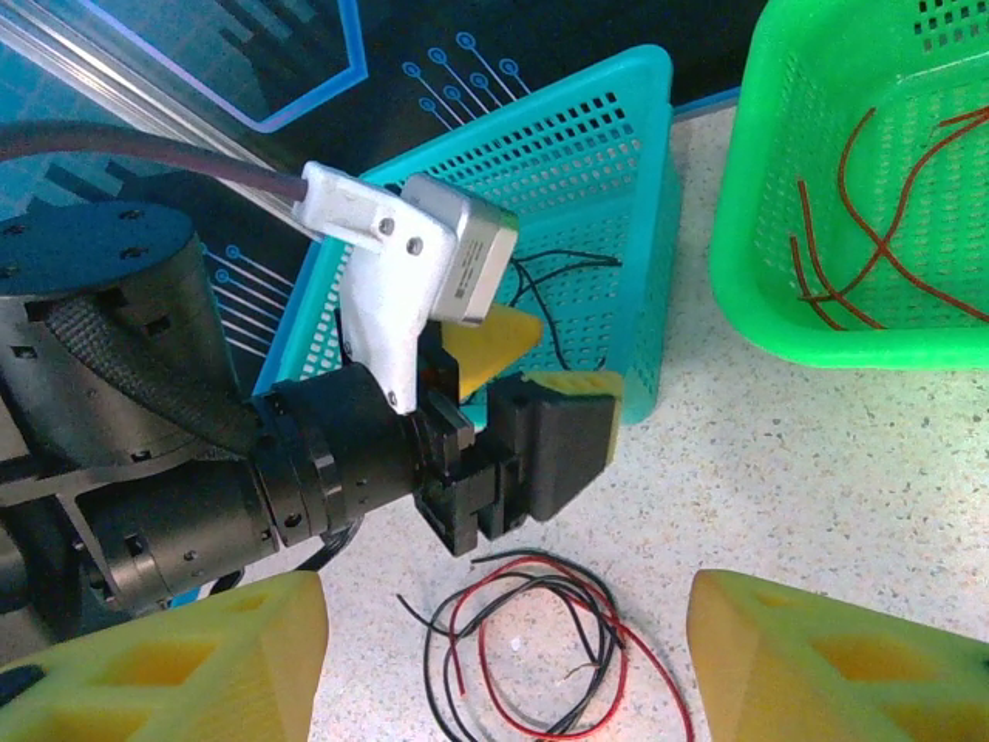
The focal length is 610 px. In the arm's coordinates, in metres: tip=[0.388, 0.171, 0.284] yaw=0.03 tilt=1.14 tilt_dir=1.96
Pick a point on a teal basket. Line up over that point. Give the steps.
Teal basket: pixel (575, 158)
Spot straight below the gripper: (871, 699)
Error right in the picture ≈ -0.084 m
Error up in the picture ≈ 0.380 m
Picture right, in the arm's axes = (cos(yaw), sin(yaw)) = (cos(0.03), sin(0.03)) = (1.000, 0.030)
Picture up, in the arm's axes = (-sin(yaw), cos(yaw)) = (-0.030, 1.000)
Move = error right * picture right + error up * picture up = -0.084 * (1.000, 0.030) + 0.380 * (-0.030, 1.000) = (-0.095, 0.377) m
Target = tip + move = (0.388, 0.171) + (-0.095, 0.377) = (0.293, 0.548) m
Distance to move = sqrt((-0.095)^2 + 0.377^2) = 0.389 m
Lined up before the move (within 0.02 m)? 0.389 >= 0.02, so no
